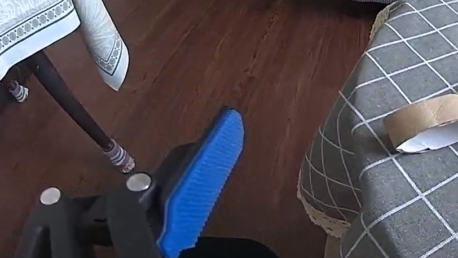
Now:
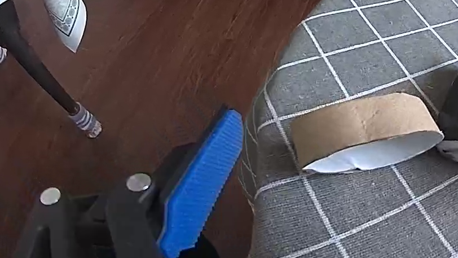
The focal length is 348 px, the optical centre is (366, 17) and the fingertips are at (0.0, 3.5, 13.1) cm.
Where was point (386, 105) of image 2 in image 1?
[445, 102]
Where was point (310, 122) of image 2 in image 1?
[396, 117]
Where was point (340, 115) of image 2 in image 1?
[416, 110]
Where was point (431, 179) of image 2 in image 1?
out of view
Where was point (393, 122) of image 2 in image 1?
[453, 111]
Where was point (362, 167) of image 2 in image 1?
[430, 147]
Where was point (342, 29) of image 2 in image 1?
[396, 56]
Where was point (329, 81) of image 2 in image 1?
[395, 93]
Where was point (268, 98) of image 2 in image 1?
[355, 108]
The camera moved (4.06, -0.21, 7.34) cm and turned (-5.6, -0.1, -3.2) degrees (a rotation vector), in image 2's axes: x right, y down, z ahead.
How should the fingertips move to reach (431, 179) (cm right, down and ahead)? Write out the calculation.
Match in image 1: out of view, so can't triangulate
Depth by eye ~ 15.1 cm
Right of the camera ~ 3.1 cm
Down from the camera ~ 7.7 cm
Offset = (right, down, depth) - fingertips = (3.1, 7.7, 15.1) - (0.0, 3.5, 13.1) = (3.1, 4.2, 2.0) cm
Would closing now pinch that exact spot? no
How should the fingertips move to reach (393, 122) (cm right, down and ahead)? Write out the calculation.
Match in image 1: (453, 111)
Lens distortion: too large to triangulate
Depth by eye ~ 14.0 cm
Right of the camera ~ 1.2 cm
Down from the camera ~ 4.4 cm
Offset = (right, down, depth) - fingertips = (1.2, 4.4, 14.0) - (0.0, 3.5, 13.1) = (1.2, 0.9, 0.9) cm
Would closing now pinch that exact spot? maybe
